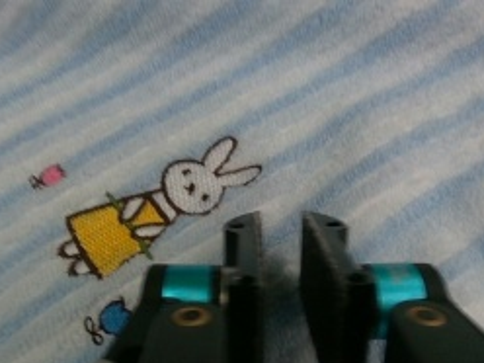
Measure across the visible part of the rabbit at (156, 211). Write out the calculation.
Real size ≈ 7.7 cm
Edge pixels: (62, 257), (250, 166)
Size in the image = √((250 − 62)² + (257 − 166)²) = 209 px
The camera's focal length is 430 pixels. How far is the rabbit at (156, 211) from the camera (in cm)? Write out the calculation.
Depth = focal length × real size / size in the image = 430 × 7.7 / 209 = 15.8 cm
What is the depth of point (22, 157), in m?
0.171
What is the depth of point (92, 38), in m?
0.178
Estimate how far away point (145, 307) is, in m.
0.081
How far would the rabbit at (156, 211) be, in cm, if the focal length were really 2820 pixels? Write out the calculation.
Depth = focal length × real size / size in the image = 2820 × 7.7 / 209 = 103.9 cm
